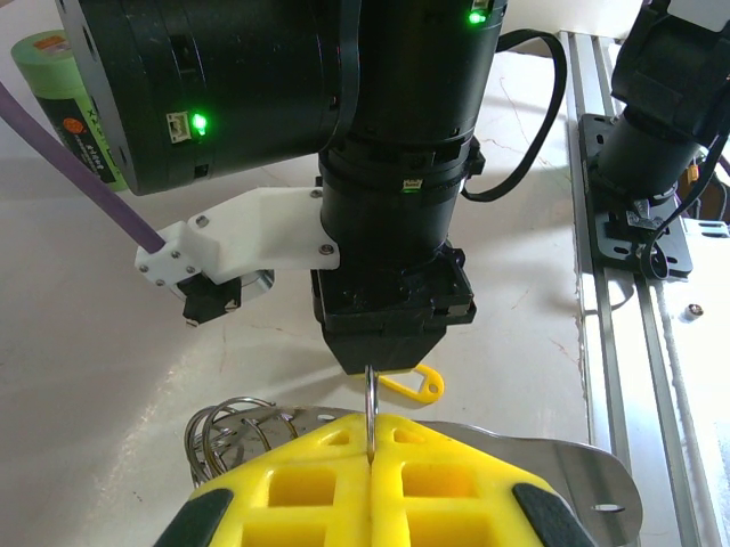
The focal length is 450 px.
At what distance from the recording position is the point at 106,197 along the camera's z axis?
0.15 meters

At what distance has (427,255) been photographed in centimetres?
18.8

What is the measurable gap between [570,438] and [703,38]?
25.6 cm

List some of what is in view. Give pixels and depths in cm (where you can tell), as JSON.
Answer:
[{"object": "green cylinder", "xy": [63, 96], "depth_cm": 29.7}, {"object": "keyring", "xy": [371, 393]}]

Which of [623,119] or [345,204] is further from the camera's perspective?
[623,119]

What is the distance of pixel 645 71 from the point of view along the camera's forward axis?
0.30 m

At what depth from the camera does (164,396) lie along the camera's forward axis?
25.8 centimetres

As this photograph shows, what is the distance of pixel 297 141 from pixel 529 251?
0.26m

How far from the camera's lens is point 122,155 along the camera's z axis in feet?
0.38

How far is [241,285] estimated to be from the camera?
0.627 ft

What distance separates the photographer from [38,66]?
28.2 centimetres

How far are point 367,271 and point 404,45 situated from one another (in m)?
0.09

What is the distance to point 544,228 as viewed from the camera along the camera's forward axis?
0.36 meters

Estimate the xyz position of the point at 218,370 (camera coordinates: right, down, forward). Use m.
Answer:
(-0.089, 0.059, 0.270)

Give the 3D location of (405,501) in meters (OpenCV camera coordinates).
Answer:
(0.006, 0.032, 0.062)

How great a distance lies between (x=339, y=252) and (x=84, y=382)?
187 millimetres

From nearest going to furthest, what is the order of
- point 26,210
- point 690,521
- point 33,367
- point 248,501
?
point 248,501, point 690,521, point 33,367, point 26,210

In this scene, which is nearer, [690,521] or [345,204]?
[345,204]
